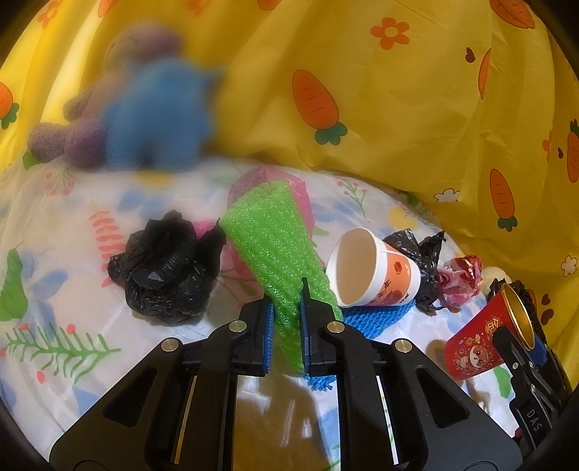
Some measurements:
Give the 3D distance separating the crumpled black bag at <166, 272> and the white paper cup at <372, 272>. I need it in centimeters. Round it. 14
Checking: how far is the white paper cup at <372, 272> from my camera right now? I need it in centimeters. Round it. 16
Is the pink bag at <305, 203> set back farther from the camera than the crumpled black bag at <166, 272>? yes
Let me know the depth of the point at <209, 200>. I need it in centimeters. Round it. 27
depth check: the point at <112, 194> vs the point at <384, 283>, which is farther point at <112, 194>
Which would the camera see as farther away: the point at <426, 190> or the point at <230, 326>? point at <426, 190>
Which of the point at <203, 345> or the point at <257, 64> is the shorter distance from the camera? point at <203, 345>
